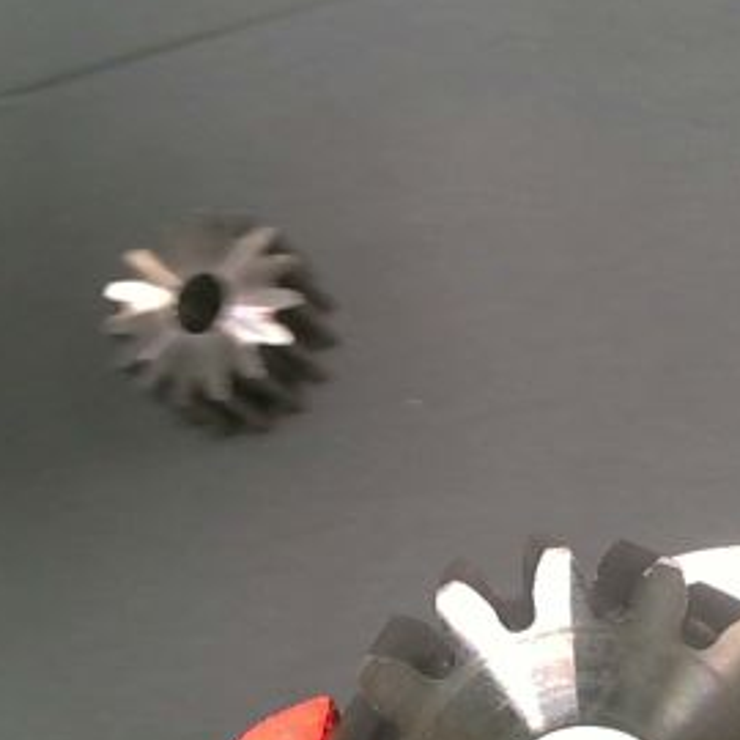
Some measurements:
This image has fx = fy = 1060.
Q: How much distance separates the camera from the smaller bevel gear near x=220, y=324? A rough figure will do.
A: The distance between the lens and the smaller bevel gear near x=220, y=324 is 25 cm.
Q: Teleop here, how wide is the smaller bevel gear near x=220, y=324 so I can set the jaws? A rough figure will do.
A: The smaller bevel gear near x=220, y=324 is approximately 5 cm in width.
